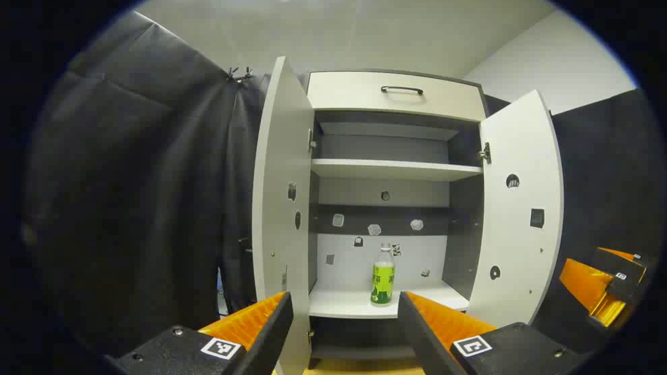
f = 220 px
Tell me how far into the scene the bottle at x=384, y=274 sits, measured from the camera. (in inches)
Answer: 20.3 in
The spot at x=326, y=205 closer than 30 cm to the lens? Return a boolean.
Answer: False
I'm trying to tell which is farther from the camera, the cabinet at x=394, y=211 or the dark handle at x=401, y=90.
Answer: The cabinet
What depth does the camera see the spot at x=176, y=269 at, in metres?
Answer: 0.544 m
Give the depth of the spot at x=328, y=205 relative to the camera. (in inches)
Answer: 30.5 in
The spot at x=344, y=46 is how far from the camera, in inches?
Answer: 58.6 in
